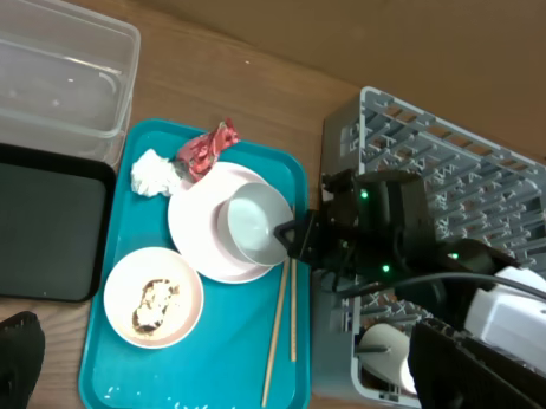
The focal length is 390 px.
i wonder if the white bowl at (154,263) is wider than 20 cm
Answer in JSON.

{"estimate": false}

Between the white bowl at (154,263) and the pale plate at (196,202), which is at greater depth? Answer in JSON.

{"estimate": "pale plate"}

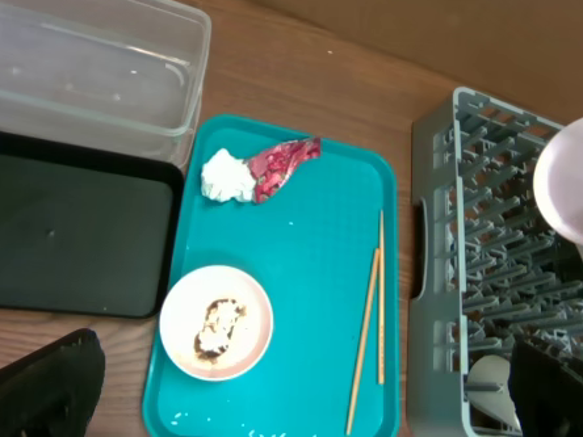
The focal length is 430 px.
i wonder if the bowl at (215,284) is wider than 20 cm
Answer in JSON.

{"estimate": false}

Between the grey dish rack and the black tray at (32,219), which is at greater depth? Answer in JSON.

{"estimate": "grey dish rack"}

